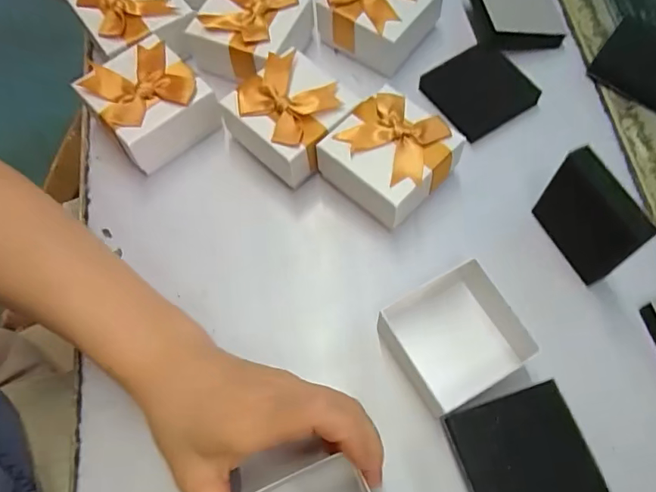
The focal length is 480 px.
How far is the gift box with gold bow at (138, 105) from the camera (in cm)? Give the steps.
Edge pixels: (114, 57), (190, 149)
True span ~ 8.4 cm
Apparent span = sqrt((190 - 114)**2 + (149 - 57)**2) = 119 px
Depth = focal length * true span / apparent span = 480 * 8.4 / 119 = 33.9 cm
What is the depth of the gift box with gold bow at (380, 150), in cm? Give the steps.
Edge pixels: (437, 113), (352, 201)
True span ~ 8.3 cm
Apparent span = sqrt((437 - 352)**2 + (201 - 113)**2) = 122 px
Depth = focal length * true span / apparent span = 480 * 8.3 / 122 = 32.7 cm
